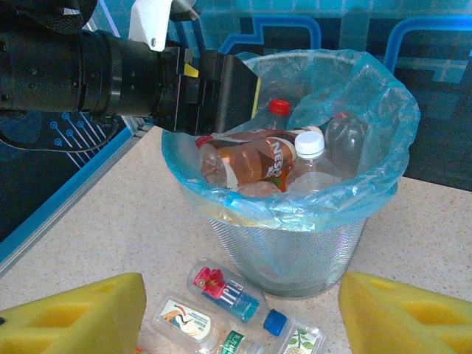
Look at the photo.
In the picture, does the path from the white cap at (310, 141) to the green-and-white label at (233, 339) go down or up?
down

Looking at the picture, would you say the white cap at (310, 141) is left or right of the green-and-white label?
right

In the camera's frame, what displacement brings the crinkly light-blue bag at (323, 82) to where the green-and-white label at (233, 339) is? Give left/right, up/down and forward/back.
left 121 mm / down 345 mm / back 1 mm

